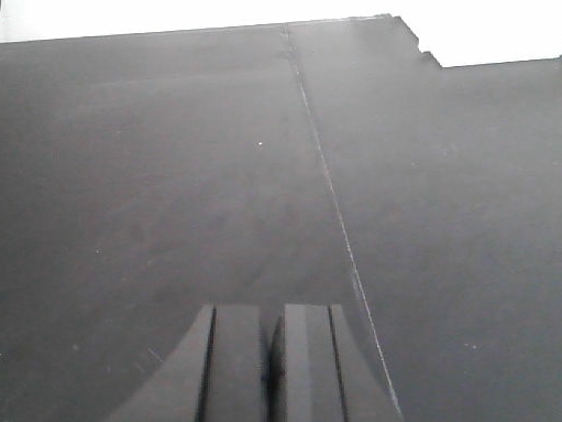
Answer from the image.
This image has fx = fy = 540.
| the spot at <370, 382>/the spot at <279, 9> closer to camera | The spot at <370, 382>. |
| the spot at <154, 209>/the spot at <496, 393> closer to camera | The spot at <496, 393>. |
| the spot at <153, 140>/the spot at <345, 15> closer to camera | The spot at <153, 140>. |
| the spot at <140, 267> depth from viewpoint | 13.9 inches. |
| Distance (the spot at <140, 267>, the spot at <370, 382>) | 11.2 inches. |
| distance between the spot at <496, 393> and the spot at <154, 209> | 10.2 inches. |
